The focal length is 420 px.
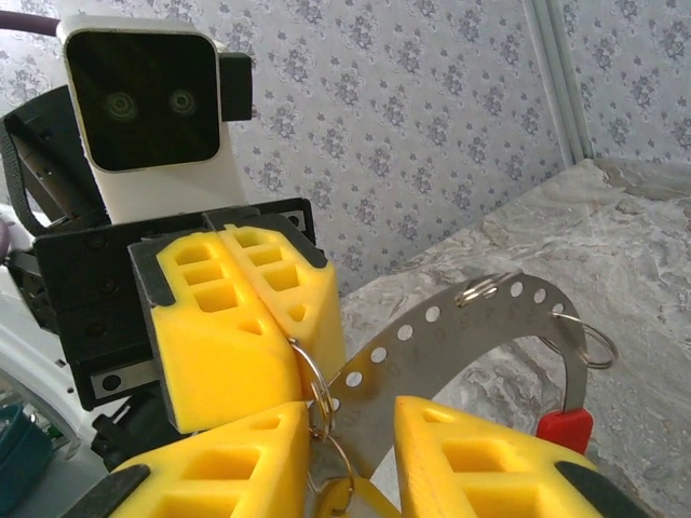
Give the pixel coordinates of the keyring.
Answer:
(487, 288)

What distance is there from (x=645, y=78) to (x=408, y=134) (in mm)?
355

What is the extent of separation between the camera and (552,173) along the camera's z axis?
0.814 metres

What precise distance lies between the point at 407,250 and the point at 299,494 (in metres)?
0.716

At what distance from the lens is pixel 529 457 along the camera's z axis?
0.214 feet

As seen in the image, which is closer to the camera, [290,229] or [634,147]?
[290,229]

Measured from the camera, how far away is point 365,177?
723 mm

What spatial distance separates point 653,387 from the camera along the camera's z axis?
33.9cm

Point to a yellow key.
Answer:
[352,499]

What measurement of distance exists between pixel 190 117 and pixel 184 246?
46mm

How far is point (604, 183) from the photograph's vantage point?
0.647 m

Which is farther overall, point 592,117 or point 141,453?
point 592,117

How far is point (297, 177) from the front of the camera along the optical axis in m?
0.694

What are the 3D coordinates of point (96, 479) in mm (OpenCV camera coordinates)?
(-343, 302, 571)

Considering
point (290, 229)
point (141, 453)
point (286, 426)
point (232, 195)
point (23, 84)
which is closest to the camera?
point (286, 426)

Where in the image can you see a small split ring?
(317, 375)

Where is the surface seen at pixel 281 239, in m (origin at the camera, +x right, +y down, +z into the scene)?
(-0.021, -0.006, 0.134)

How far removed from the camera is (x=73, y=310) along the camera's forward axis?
0.451 feet

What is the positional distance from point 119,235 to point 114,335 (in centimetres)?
3.5

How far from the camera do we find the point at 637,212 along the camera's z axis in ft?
1.803
